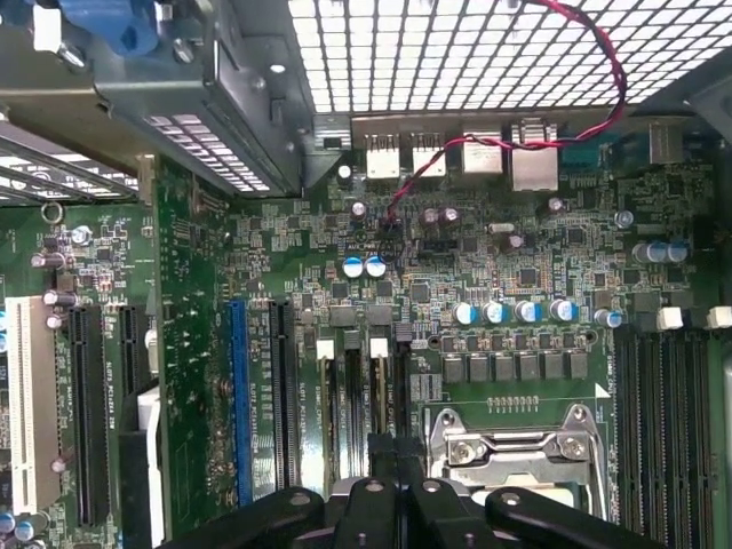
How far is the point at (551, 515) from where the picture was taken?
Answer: 9.8 cm
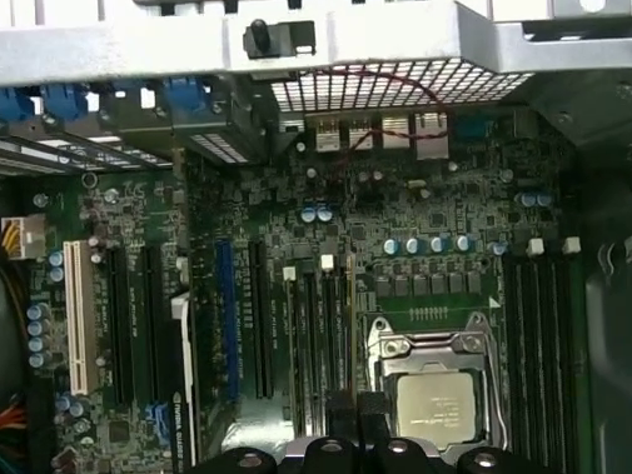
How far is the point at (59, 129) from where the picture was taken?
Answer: 17.9 cm
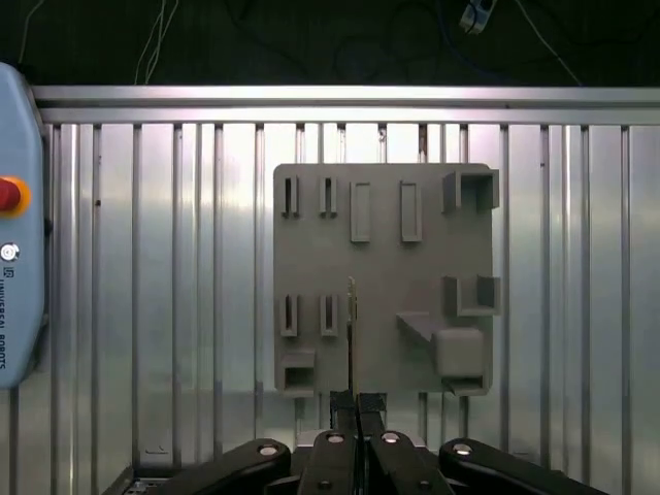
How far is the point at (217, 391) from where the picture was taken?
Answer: 39.4 cm
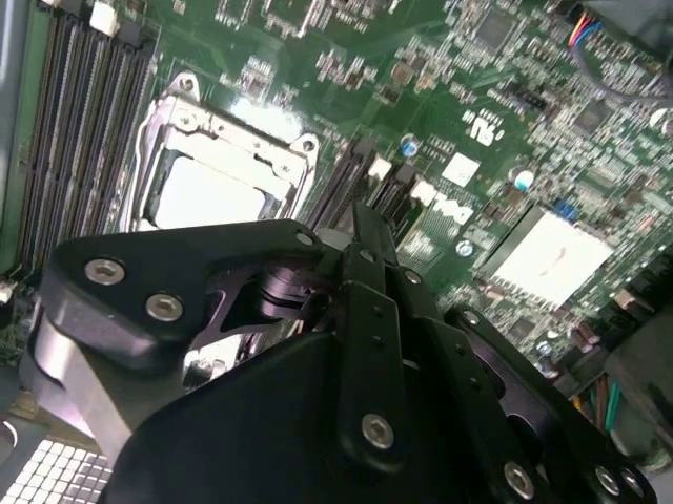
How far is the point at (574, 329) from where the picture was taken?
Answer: 23.8 cm
